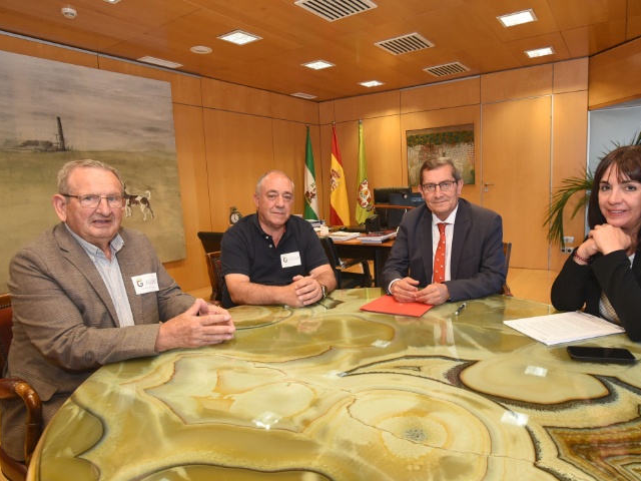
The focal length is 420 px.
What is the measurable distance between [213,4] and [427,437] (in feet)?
12.7

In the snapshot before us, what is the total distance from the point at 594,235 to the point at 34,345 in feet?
6.39

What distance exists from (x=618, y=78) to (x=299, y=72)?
13.4ft

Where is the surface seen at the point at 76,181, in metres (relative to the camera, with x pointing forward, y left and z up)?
(1.67, 0.90, 0.22)

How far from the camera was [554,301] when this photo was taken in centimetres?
159

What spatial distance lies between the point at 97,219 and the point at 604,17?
4.90 m

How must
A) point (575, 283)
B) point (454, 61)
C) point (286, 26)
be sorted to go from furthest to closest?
point (454, 61) > point (286, 26) > point (575, 283)

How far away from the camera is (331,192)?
758 centimetres

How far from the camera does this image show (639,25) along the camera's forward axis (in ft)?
13.9

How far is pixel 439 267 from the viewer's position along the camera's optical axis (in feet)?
7.32

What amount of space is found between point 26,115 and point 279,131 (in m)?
3.61

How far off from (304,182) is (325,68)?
7.55 ft

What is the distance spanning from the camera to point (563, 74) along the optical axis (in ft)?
18.1

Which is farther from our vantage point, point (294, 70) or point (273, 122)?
point (273, 122)

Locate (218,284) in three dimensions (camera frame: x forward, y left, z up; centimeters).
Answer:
(272, 63, -27)

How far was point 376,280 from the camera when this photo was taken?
396 cm

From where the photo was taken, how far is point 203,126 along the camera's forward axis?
20.1ft

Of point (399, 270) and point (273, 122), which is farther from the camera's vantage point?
point (273, 122)

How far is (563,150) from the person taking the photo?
565cm

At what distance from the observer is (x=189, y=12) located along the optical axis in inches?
151

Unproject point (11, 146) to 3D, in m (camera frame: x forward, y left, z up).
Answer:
(4.37, 2.95, 0.90)

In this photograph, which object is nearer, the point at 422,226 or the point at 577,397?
the point at 577,397

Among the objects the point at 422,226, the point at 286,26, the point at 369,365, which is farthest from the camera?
the point at 286,26
